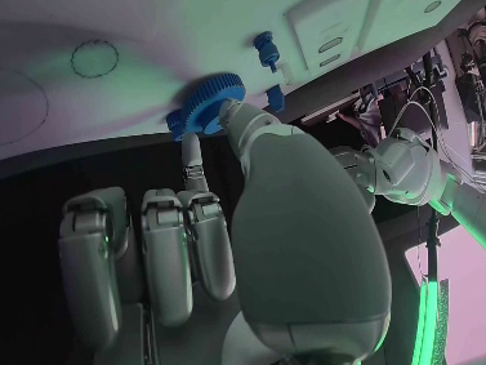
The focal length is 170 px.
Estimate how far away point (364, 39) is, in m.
0.127
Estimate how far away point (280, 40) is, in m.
0.115
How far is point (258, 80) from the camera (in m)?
0.172
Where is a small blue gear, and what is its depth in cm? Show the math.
Position in the image: (201, 111)
Endpoints: (175, 139), (239, 77)
Apparent size = sqrt((239 - 175)**2 + (139 - 77)**2) = 89 px
Actual size ~ 7.6 cm
Depth = focal length * actual size / apparent size = 170 * 7.6 / 89 = 14.5 cm
